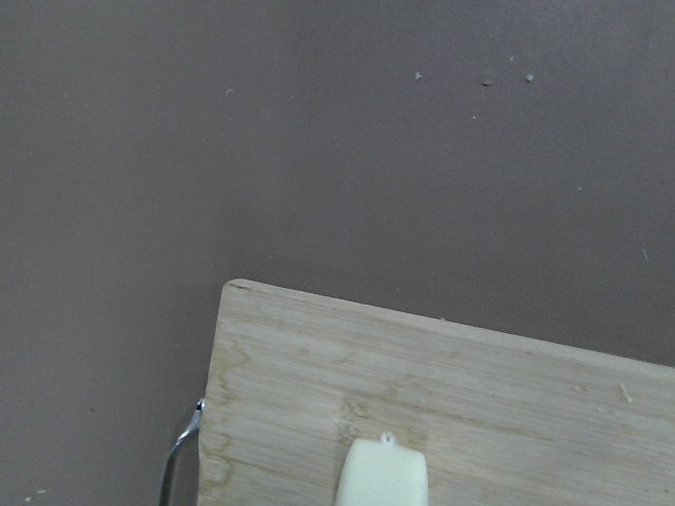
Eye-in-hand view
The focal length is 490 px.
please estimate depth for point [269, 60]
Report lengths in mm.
About 244 mm.
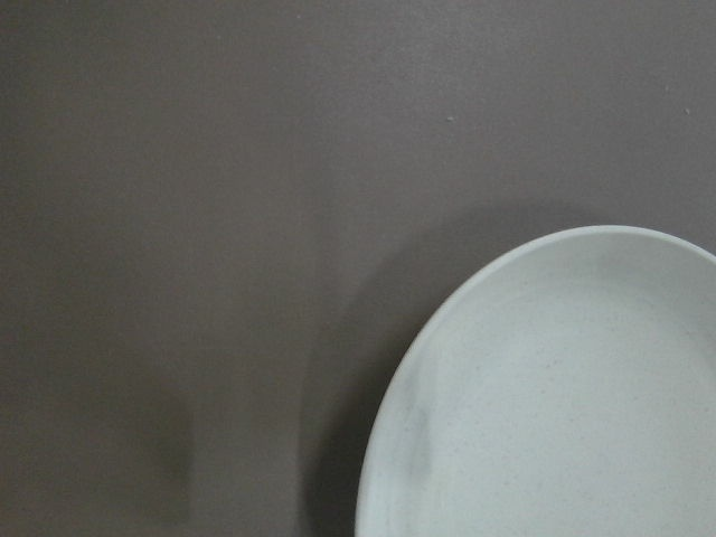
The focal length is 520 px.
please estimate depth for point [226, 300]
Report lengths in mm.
About 175 mm.
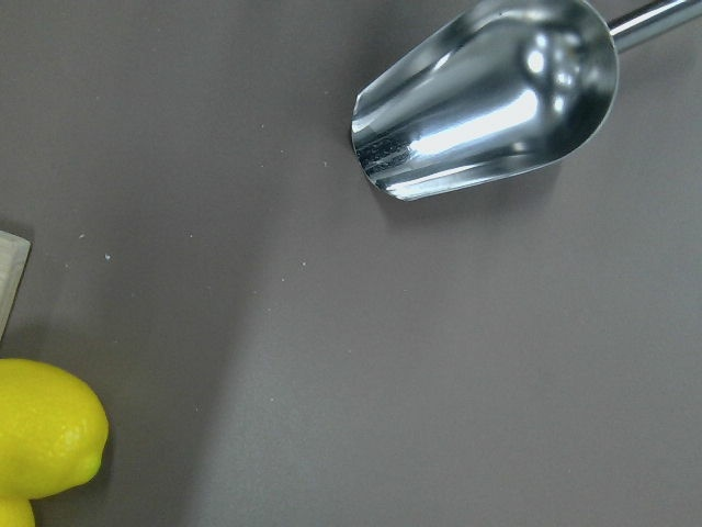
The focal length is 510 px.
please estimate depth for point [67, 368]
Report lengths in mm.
About 311 mm.
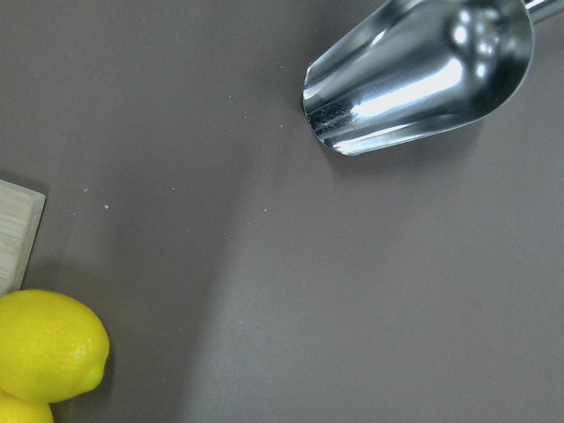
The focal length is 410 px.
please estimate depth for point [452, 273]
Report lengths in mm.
About 308 mm.
